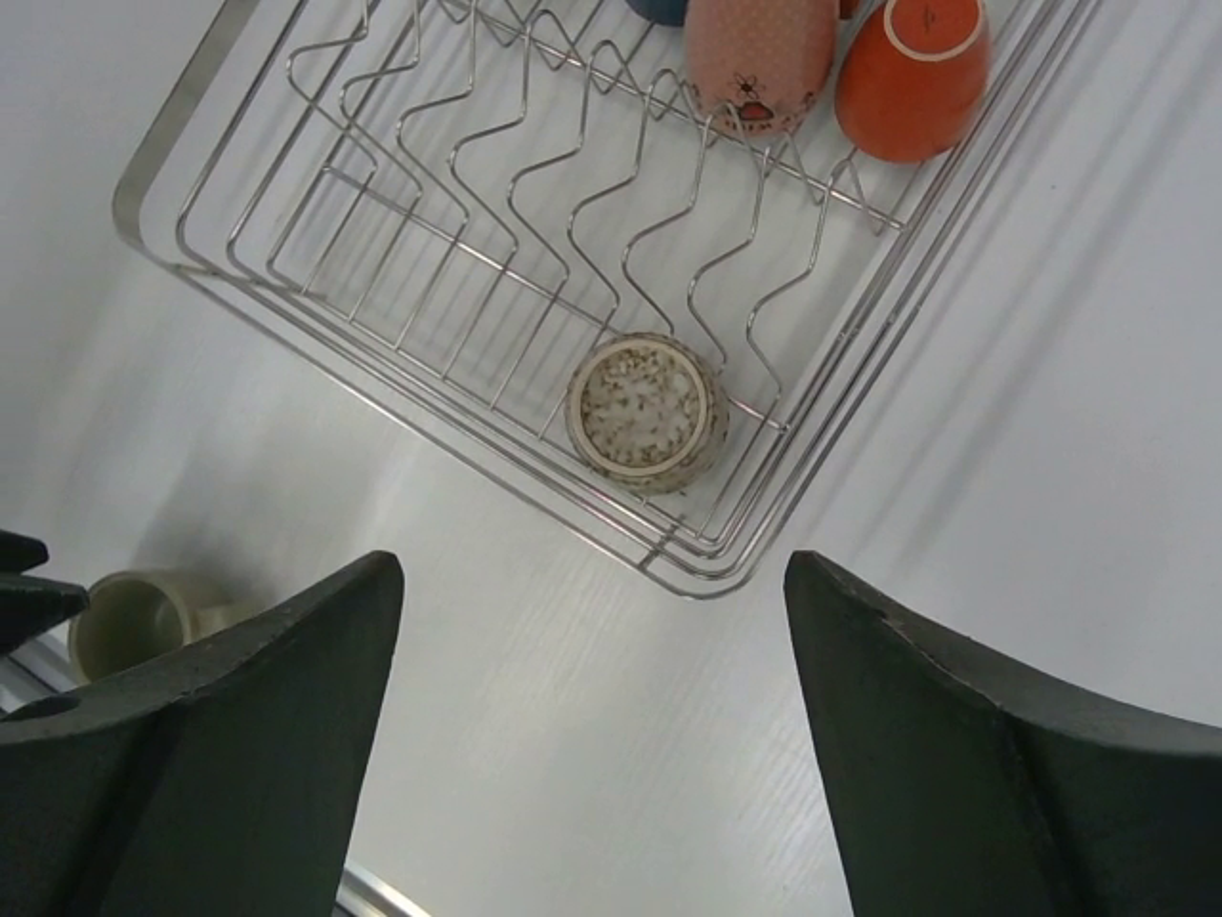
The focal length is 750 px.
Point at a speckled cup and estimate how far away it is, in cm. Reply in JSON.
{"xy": [680, 463], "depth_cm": 31.1}
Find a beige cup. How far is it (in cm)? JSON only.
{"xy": [142, 616], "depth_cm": 38.8}
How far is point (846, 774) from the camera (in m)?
0.11
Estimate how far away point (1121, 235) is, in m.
0.35
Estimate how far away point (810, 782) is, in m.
0.36
